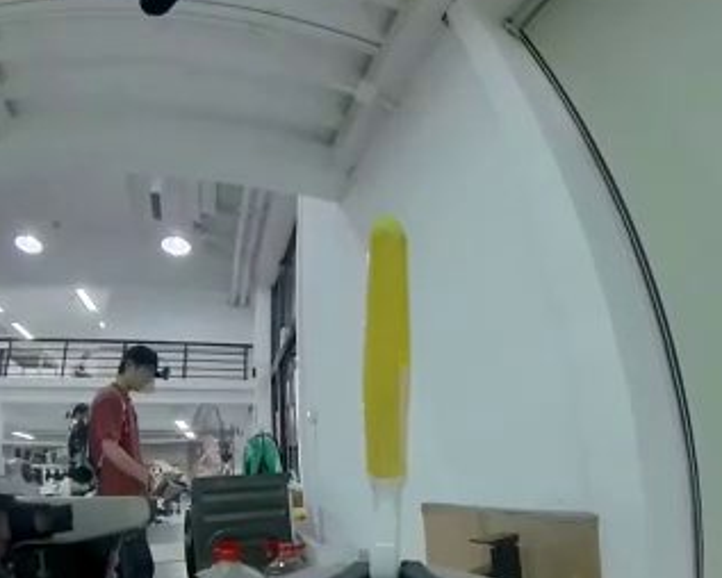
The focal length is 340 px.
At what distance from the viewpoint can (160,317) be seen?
20.265ft

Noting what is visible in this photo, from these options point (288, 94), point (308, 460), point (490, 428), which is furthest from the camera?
point (308, 460)

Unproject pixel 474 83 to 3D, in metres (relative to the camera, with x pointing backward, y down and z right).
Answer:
(-1.054, -0.674, 0.339)

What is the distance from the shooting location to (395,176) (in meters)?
1.476

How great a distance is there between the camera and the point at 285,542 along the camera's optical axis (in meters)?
1.331

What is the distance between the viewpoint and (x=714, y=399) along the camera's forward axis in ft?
1.433

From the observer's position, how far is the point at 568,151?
748mm

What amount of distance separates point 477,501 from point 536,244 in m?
0.639

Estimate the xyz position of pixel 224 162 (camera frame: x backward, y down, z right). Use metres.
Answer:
(-1.819, -0.683, -0.709)

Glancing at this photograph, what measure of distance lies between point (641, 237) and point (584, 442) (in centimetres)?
48.8

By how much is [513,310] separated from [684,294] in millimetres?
372

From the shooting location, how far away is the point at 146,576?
1108mm

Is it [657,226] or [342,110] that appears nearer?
[657,226]

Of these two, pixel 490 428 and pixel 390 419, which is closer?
pixel 390 419

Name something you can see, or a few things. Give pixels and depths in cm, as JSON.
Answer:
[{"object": "yellow handle", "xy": [386, 347], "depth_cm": 10.3}]

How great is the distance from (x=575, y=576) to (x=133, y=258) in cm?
714.9

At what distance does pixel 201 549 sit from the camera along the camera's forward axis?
1211mm

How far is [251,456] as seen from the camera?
4419mm
